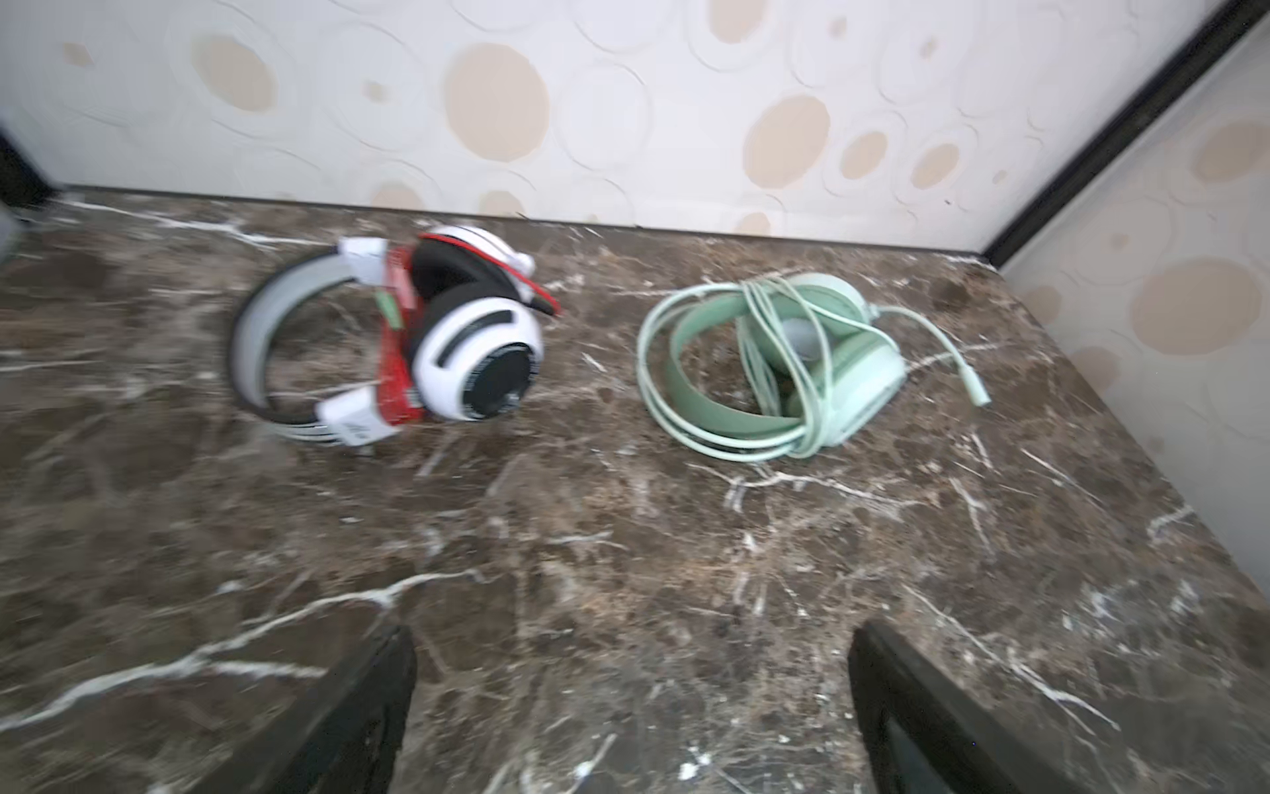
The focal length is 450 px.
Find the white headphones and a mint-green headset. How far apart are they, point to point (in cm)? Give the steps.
White headphones: at (460, 354), depth ≈ 29.6 cm
Mint-green headset: at (804, 318), depth ≈ 38.6 cm
Difference in the image plane ≈ 26.7 cm
Depth difference = 38.6 − 29.6 = 9.0 cm
Total distance = √(difference in the image plane² + depth difference²) = √(26.7² + 9.0²) = 28.2 cm
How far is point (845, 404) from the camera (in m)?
0.35
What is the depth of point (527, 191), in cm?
52.5
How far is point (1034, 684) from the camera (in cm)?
33.9
